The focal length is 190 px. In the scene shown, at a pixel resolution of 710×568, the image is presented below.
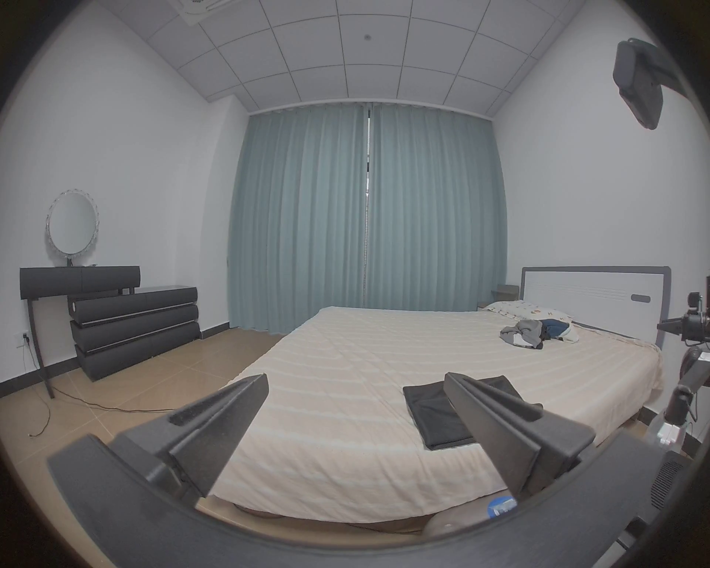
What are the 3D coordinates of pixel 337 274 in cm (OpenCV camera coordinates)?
(-17.5, -9.9, 200.5)

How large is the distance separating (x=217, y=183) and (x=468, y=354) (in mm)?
2660

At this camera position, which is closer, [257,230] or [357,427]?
[357,427]

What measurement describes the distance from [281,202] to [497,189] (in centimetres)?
256.3

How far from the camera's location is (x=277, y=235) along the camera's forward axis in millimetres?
2019

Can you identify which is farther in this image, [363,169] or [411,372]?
[363,169]

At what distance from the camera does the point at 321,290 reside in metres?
2.025

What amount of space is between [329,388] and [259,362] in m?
0.276

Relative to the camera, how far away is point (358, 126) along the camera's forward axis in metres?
1.890

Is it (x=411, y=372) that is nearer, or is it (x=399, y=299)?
(x=411, y=372)

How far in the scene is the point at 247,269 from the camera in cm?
206.1

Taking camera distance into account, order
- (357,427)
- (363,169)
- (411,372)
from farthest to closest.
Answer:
(363,169)
(411,372)
(357,427)

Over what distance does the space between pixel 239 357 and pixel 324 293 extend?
1.035 meters

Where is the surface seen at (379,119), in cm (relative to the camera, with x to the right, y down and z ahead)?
(30.9, -199.9, 187.2)

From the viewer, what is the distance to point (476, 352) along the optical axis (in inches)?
28.31

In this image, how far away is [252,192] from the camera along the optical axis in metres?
2.006

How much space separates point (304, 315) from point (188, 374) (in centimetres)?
124.8

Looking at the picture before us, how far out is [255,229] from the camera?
202.9 cm

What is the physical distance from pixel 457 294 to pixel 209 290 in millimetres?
2699

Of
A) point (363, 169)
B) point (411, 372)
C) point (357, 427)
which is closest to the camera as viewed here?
point (357, 427)

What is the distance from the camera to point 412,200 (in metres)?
1.915

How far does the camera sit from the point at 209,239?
173.2cm

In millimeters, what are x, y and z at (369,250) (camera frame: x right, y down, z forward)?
(156, -347, 1972)
